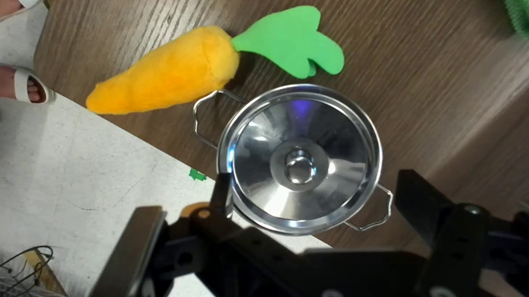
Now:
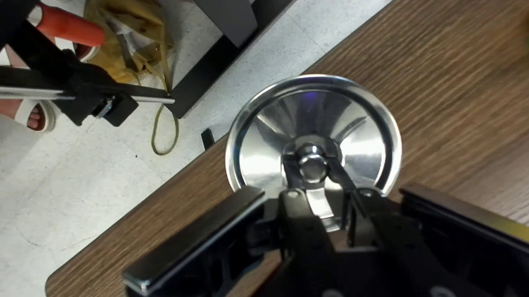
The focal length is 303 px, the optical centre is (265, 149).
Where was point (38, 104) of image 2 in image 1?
[30, 77]
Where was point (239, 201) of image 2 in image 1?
on the gripper
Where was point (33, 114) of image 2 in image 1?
[30, 87]
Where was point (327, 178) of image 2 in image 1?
moved
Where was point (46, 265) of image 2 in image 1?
[106, 224]
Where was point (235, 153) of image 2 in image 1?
moved
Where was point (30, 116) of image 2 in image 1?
[28, 89]
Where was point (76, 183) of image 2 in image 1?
[99, 141]
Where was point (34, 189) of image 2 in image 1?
[66, 160]
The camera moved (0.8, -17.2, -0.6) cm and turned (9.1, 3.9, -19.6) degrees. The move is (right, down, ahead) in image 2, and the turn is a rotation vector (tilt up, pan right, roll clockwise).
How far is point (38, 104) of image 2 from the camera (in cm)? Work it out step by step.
Same point in image 1: (30, 77)
Lens distortion: small
Without the rotation = (30, 77) rotated by (-9.1, -3.9, 19.6) degrees = (38, 45)
Shift in y = 45 - 104 = -59 px
Pixels from centre = 45 - 149 = -104 px
Depth = (focal length * move down - pixels from centre * move ahead) / shift = (303 * (-17.2) - (-104) * (-0.6)) / (-59) = (-5211.6 - 62.4) / (-59) = -5274 / (-59) = 89.4 cm
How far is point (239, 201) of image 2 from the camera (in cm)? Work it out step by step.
Same point in image 1: it moves with the camera, so can't triangulate
Depth ≈ 11.9 cm
